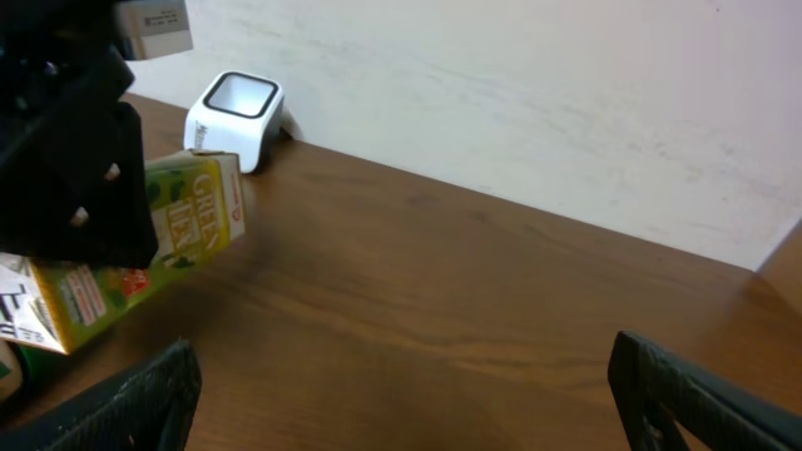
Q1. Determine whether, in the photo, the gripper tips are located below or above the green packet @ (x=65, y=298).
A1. The gripper tips appear below the green packet @ (x=65, y=298) in the photo.

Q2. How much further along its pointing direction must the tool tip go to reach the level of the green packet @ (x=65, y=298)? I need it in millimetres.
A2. 78 mm or so.

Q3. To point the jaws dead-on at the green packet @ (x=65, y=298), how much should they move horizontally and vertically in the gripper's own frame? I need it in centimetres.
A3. The gripper should go 15.0 cm left and 3.5 cm down.

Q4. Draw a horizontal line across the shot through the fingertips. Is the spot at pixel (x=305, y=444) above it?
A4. No.

